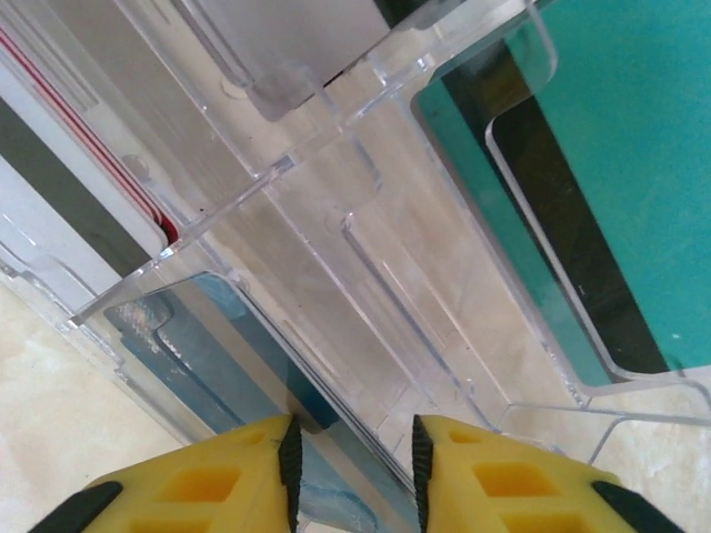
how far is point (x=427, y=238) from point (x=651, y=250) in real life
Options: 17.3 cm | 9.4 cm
9.4 cm
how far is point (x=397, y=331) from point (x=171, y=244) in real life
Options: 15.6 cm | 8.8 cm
8.8 cm
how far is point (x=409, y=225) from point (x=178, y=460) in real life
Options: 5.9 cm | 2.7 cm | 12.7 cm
12.7 cm
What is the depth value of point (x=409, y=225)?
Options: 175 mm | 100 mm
175 mm
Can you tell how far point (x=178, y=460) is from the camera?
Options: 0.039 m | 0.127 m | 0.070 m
0.070 m
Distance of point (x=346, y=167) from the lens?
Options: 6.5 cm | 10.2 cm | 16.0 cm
16.0 cm
